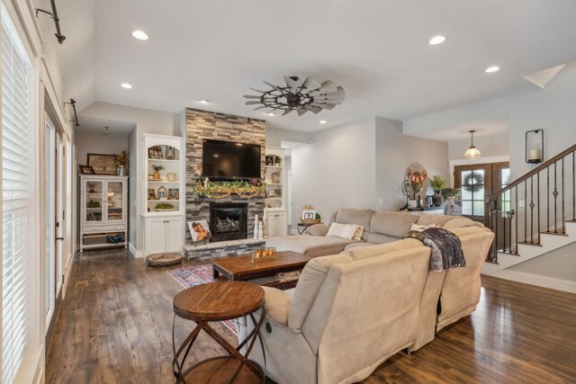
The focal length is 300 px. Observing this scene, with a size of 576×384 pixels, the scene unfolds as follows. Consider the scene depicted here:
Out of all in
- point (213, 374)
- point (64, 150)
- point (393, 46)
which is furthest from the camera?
point (64, 150)

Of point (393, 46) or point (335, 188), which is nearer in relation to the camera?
point (393, 46)

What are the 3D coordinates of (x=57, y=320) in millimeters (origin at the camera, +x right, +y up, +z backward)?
(-2366, -1319, -3070)

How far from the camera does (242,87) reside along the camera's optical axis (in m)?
4.79

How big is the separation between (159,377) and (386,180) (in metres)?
5.62

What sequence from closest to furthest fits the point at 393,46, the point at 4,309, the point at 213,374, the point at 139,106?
1. the point at 4,309
2. the point at 213,374
3. the point at 393,46
4. the point at 139,106

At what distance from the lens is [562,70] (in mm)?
4559

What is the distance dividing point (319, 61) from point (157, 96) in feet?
10.1

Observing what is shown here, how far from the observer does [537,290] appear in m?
4.09

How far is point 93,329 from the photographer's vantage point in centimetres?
290

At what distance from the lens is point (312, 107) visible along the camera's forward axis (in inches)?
168

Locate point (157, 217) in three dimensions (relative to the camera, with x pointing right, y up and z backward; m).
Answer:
(-2.54, -0.49, -5.86)

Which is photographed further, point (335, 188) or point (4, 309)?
point (335, 188)

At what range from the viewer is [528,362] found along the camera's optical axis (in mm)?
2367

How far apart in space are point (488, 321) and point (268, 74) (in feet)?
13.1

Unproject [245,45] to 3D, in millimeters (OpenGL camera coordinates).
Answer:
(-490, 1680, -3430)

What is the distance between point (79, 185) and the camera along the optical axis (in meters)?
6.66

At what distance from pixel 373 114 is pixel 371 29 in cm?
344

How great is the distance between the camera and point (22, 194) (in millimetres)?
1752

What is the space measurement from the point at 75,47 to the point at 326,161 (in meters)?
5.70

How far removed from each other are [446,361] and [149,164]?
596 cm

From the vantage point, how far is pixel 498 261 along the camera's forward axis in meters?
4.67

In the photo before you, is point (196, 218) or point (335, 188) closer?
point (196, 218)
